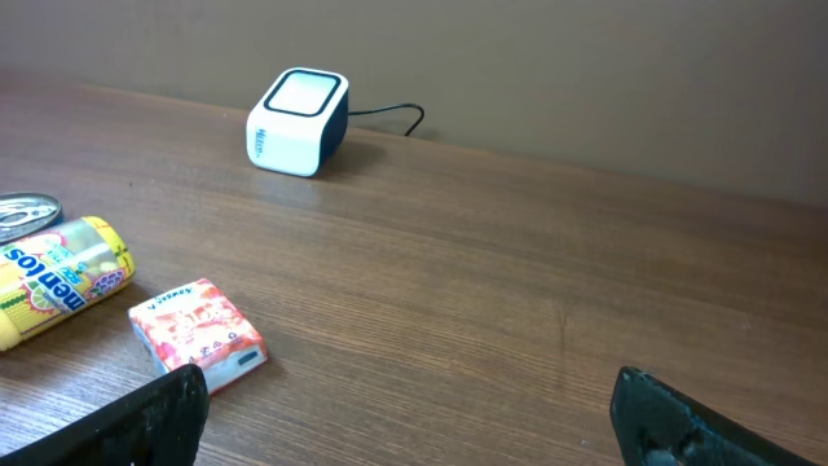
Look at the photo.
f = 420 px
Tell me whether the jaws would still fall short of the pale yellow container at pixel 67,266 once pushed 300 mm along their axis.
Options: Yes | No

No

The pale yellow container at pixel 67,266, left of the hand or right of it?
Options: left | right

left

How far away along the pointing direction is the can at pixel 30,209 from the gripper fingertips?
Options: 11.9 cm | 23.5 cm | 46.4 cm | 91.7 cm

23.5 cm

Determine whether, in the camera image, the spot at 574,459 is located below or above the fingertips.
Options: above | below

below

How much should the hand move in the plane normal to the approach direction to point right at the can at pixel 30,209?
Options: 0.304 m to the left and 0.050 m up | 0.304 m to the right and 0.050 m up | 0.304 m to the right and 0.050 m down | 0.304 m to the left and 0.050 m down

0.304 m to the left and 0.050 m down

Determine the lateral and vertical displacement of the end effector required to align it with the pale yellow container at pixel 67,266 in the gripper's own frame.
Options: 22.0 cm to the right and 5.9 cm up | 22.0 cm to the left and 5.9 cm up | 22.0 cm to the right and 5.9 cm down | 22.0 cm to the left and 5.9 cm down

22.0 cm to the left and 5.9 cm down

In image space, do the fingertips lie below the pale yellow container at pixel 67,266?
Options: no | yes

yes

